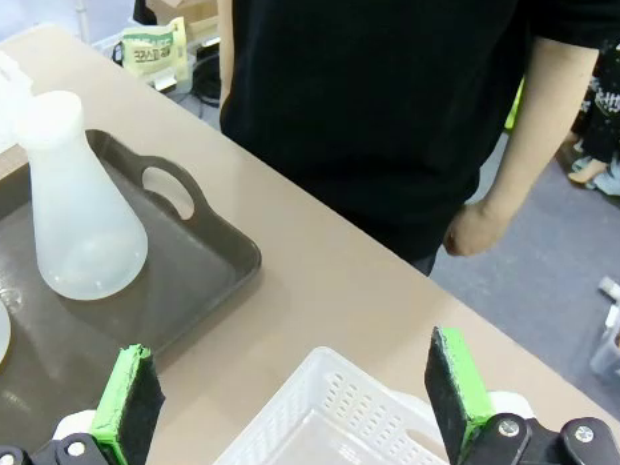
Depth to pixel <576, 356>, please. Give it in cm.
roughly 131.8 centimetres
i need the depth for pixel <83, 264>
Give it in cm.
roughly 36.0 centimetres
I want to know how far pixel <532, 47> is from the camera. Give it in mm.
roughly 410 millimetres
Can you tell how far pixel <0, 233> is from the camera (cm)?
roughly 42.7 centimetres
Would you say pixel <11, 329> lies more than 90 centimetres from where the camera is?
no
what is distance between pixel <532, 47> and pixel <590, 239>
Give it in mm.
roughly 1503 millimetres
